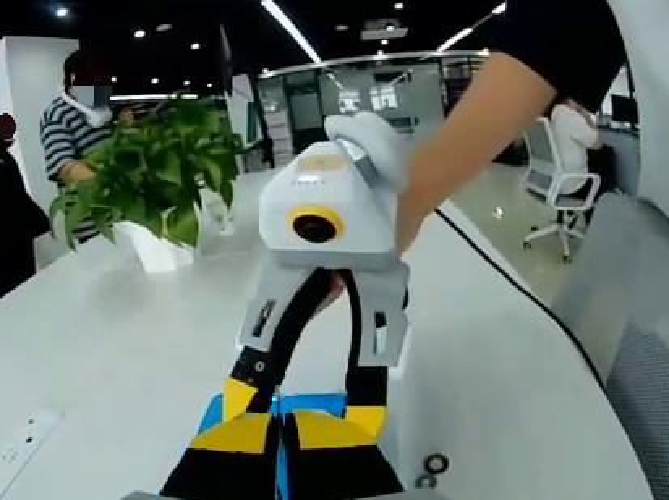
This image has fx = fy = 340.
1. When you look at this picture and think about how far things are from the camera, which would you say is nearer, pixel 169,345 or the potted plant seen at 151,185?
Pixel 169,345.
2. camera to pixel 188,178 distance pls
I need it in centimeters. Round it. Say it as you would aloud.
Fifty-four centimetres.
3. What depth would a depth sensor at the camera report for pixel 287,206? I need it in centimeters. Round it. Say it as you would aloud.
Seventeen centimetres.
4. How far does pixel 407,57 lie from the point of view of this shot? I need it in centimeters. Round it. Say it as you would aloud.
Five hundred three centimetres.
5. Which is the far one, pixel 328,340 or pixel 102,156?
Pixel 102,156.
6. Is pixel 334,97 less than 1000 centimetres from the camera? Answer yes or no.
Yes.
